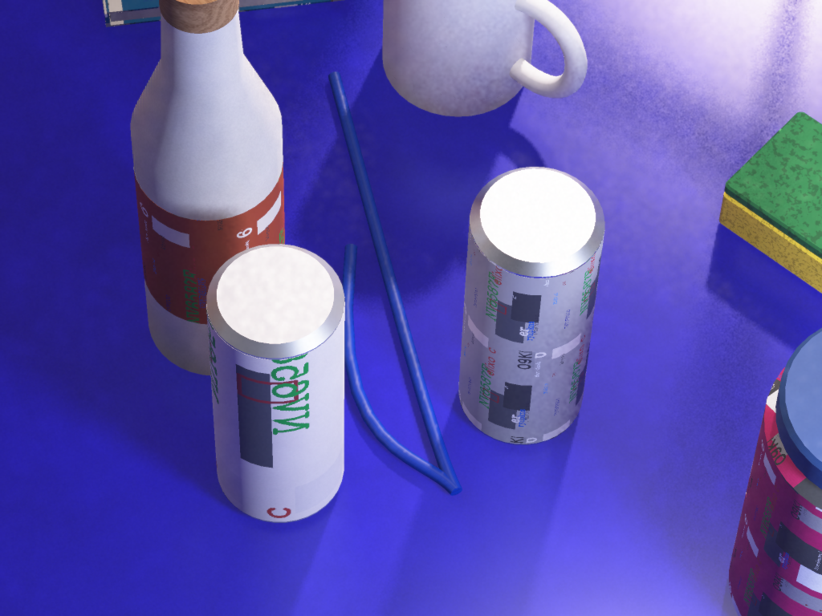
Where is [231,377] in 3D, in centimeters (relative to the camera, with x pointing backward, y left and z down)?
(-116.2, 6.9, 2.7)

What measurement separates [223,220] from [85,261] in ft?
0.47

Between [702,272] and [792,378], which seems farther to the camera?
[702,272]

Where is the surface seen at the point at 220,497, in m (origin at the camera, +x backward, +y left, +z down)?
(-1.255, 0.080, 0.079)

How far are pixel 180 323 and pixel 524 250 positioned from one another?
0.567 ft

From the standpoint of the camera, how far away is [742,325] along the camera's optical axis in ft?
4.29

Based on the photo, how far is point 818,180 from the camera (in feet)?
4.32

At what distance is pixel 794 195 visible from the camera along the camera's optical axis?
4.303ft

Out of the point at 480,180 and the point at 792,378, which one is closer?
the point at 792,378

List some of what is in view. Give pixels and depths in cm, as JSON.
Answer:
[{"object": "can", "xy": [529, 304], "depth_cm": 117.9}, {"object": "mug", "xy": [474, 53], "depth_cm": 133.1}]

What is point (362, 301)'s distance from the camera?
131.1 cm

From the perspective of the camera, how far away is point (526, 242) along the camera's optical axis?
1167 millimetres

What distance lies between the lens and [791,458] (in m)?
1.11

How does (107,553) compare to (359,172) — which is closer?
(107,553)

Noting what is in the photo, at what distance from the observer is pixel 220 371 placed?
1.17 metres

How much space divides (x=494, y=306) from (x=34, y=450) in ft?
0.71

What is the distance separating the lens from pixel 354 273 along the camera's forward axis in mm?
1314

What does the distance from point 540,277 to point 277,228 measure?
12.5cm
